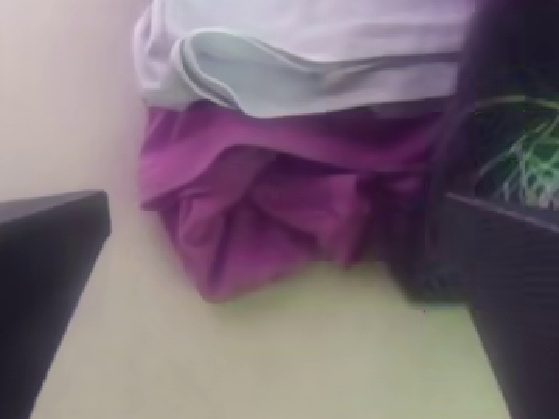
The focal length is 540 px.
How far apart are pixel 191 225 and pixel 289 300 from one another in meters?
0.057

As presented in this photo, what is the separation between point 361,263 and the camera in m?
0.246

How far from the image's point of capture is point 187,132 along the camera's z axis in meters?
0.240

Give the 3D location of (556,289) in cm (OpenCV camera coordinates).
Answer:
(4.0, 1.4, 7.1)

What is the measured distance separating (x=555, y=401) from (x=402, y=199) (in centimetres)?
16.0

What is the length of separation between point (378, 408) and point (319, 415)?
0.085 feet

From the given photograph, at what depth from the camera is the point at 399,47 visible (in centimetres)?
20.8

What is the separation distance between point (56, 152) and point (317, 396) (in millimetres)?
192

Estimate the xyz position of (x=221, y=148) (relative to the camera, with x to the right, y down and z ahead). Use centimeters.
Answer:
(-2.4, -2.5, 22.0)

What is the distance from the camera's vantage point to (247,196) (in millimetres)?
237

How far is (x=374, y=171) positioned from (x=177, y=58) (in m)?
0.097

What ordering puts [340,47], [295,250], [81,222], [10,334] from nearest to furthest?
1. [10,334]
2. [81,222]
3. [340,47]
4. [295,250]

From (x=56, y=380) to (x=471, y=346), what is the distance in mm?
200

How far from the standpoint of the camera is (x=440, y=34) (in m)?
0.207

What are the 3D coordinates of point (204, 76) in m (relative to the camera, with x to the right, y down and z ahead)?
(-0.031, -0.054, 0.214)

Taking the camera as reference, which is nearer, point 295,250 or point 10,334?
point 10,334

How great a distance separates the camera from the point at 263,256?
24.0 centimetres

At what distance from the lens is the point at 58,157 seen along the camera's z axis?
0.942 feet

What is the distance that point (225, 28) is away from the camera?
215mm

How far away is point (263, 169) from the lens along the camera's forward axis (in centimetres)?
23.1

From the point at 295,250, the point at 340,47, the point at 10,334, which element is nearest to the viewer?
the point at 10,334

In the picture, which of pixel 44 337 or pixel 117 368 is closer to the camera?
pixel 44 337

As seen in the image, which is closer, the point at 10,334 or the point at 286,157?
the point at 10,334
